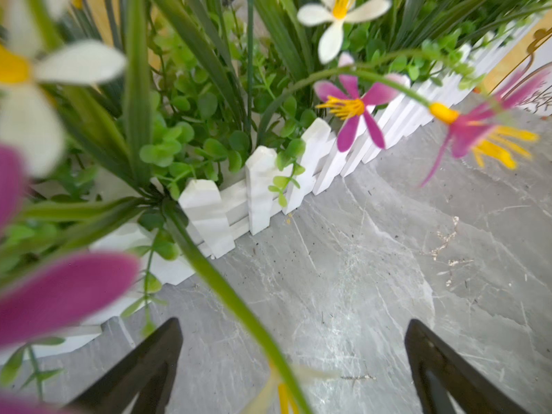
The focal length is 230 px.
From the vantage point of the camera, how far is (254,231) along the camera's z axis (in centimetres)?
20.8

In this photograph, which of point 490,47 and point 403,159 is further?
point 403,159

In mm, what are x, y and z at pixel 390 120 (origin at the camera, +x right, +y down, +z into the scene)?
(104, -74, 202)

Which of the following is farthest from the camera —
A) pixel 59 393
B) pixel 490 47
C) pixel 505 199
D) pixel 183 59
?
pixel 505 199

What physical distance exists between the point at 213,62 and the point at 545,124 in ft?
1.60

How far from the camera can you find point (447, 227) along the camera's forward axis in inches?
9.39

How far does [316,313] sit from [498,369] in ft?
0.54

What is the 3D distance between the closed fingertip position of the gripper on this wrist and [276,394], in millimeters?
115

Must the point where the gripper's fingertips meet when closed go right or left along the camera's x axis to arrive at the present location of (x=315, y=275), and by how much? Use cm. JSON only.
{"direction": "right", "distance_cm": 3.0}

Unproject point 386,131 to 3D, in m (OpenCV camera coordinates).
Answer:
(0.106, -0.067, 0.211)

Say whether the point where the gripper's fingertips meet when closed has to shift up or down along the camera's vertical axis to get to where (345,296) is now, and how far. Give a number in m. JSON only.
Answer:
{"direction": "down", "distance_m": 0.027}

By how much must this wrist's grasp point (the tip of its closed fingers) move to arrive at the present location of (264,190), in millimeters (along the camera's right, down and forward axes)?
(-13, -58, 49)

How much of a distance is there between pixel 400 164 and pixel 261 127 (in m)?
0.21

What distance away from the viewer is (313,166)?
0.17 meters

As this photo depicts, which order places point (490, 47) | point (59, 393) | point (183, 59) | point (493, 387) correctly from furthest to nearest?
1. point (490, 47)
2. point (59, 393)
3. point (183, 59)
4. point (493, 387)

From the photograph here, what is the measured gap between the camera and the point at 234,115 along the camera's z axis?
4.57 inches

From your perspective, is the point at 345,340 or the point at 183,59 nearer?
the point at 183,59

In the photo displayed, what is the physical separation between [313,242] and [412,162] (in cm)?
15.8

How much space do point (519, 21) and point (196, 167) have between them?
29.8 centimetres

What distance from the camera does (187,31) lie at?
0.08 meters

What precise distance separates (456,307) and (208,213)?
23.7 cm

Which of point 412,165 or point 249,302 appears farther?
point 412,165

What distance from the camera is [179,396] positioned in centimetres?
17.2

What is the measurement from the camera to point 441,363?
2.70 inches

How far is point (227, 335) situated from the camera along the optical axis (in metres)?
0.19

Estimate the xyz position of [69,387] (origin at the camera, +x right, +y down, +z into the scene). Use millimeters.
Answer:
(-141, 116, 170)

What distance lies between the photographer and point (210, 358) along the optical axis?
18.2 centimetres
